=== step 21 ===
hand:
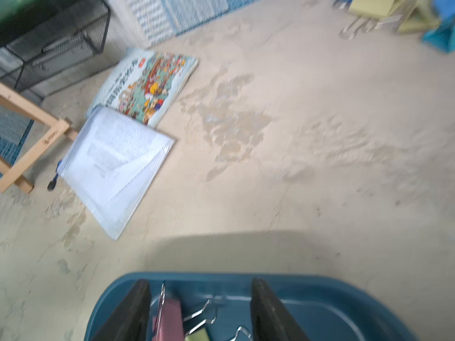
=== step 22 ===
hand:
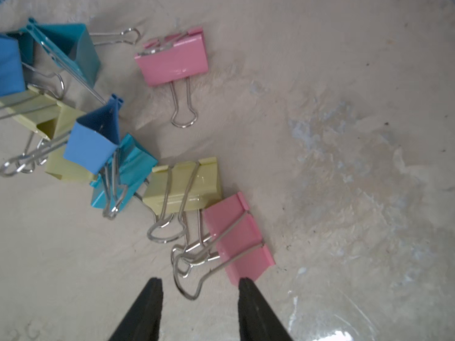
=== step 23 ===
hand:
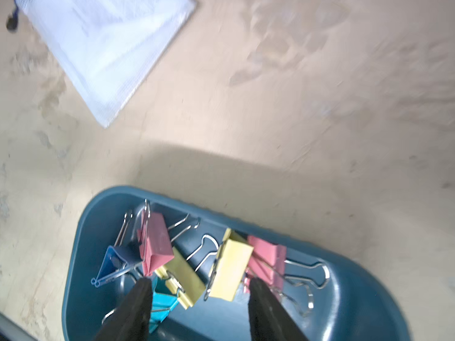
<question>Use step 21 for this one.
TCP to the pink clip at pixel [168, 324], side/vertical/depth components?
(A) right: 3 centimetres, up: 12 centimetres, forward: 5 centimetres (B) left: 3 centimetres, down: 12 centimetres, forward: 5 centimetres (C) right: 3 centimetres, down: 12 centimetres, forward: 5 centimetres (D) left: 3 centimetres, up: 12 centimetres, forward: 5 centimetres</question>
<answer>B</answer>
